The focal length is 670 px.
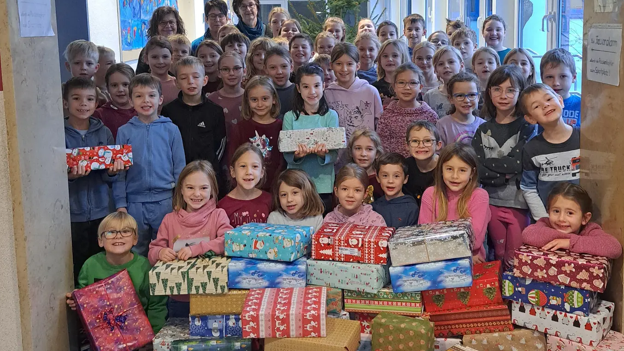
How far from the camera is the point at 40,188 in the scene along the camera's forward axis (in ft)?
10.2

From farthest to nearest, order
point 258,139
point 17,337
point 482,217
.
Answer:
1. point 258,139
2. point 482,217
3. point 17,337

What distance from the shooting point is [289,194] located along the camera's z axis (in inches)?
148

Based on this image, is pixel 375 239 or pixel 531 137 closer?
pixel 375 239

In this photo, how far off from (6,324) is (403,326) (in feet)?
5.84

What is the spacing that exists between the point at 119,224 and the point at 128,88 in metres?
1.31

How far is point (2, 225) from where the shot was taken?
2.95 m

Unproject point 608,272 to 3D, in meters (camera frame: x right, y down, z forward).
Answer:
(1.31, 0.43, 2.93)

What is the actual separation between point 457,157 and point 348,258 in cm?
87

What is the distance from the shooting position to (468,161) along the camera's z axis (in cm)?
368

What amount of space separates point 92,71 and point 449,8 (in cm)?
746

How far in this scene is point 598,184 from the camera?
3.21 metres

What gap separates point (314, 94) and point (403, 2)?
12007 millimetres

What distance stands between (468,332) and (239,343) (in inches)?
44.1

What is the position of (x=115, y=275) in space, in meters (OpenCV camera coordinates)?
(-0.99, 0.50, 3.41)

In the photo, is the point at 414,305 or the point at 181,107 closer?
the point at 414,305

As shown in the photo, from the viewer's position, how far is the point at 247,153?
3.91 metres

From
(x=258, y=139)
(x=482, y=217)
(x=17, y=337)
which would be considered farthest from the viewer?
(x=258, y=139)

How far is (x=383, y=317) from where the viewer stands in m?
3.21

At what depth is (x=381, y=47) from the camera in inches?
215

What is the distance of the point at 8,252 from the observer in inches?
117

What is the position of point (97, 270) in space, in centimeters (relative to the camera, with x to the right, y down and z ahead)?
(-112, 50, 353)

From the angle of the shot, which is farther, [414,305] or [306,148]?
[306,148]
